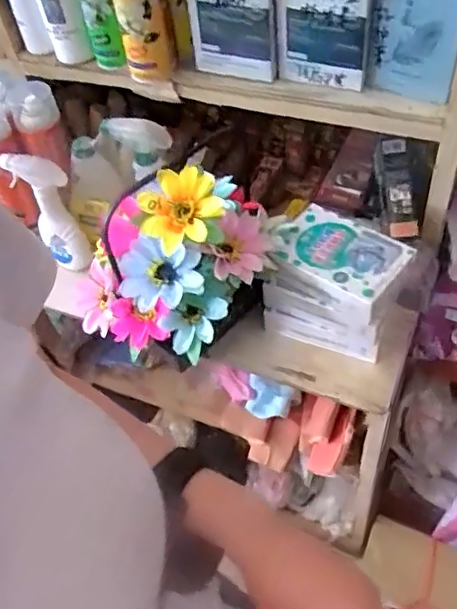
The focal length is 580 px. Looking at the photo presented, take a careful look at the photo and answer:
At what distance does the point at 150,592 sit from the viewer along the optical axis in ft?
0.838

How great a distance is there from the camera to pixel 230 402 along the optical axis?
3.606 ft

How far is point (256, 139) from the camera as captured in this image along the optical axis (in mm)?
1004

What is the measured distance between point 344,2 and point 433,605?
989 mm

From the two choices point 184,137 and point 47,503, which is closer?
point 47,503

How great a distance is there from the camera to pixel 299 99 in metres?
0.719

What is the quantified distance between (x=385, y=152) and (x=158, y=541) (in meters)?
0.652

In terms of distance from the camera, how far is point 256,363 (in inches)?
32.12

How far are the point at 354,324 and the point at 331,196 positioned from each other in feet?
0.699

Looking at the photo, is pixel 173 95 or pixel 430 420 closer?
pixel 173 95

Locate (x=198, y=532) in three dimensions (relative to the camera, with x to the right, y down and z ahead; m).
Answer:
(-0.020, 0.152, 0.392)

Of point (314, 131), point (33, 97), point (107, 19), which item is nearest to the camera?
point (107, 19)

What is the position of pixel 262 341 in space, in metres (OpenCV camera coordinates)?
(0.049, 0.053, 0.827)

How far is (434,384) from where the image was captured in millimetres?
972

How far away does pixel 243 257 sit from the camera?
0.690 m

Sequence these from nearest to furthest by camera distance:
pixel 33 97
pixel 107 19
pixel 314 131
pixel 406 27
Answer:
pixel 406 27, pixel 107 19, pixel 33 97, pixel 314 131

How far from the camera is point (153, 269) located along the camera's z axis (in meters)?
0.700

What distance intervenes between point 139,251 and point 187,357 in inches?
5.58

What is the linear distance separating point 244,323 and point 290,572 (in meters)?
0.495

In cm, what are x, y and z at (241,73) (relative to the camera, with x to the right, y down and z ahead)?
(1.7, -29.4, 72.7)

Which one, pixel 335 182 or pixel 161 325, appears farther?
pixel 335 182

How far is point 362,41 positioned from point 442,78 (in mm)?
102

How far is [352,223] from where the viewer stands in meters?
0.778
